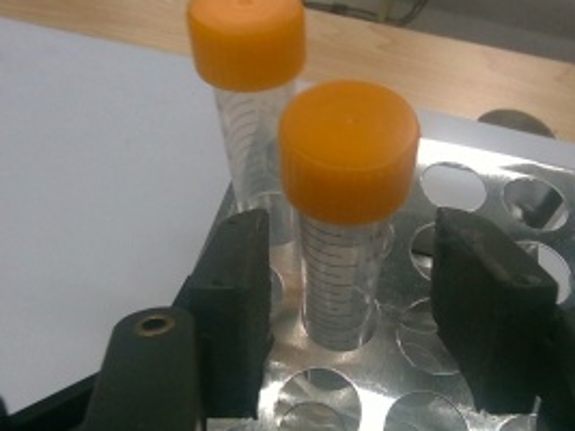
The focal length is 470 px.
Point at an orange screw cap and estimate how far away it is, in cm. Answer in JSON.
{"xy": [246, 26], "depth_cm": 7.7}
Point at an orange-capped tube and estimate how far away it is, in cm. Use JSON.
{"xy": [347, 132], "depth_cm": 5.7}
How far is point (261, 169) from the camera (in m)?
0.09
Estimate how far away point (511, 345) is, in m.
0.07
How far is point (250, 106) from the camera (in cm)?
8.8
